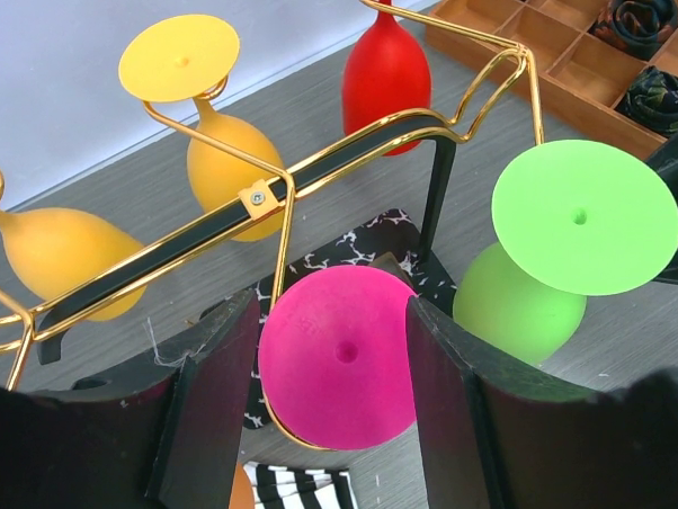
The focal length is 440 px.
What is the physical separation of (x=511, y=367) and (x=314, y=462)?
1.312ft

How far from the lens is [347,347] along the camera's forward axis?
0.185 metres

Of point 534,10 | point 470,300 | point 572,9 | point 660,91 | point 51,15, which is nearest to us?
point 470,300

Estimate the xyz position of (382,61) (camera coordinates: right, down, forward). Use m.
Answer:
(0.033, -0.148, 0.336)

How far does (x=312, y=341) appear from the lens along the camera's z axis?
186 millimetres

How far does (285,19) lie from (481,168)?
0.317m

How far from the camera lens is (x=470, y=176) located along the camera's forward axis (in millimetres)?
533

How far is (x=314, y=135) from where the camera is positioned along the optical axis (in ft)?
1.887

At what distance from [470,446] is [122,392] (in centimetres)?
5.9

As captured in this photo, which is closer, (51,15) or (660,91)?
(51,15)

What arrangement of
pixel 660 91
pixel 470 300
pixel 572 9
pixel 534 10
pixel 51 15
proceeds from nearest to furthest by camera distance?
pixel 470 300 < pixel 51 15 < pixel 660 91 < pixel 534 10 < pixel 572 9

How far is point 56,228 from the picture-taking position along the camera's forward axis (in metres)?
0.318

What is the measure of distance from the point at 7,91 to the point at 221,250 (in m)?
0.285

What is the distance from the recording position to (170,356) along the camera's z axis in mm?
89

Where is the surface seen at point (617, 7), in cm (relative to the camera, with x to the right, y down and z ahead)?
(33.7, -29.9, 52.8)

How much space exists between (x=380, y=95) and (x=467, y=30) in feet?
0.376

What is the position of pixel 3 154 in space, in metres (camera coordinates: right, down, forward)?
(-0.407, -0.121, 0.528)

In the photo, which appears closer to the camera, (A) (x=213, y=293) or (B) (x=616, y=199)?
(B) (x=616, y=199)

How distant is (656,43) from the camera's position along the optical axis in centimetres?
50.6

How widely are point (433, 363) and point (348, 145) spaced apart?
153 millimetres

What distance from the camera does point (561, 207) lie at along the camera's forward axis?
19.2 cm

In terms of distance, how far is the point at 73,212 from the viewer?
341 millimetres

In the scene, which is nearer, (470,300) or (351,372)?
(351,372)
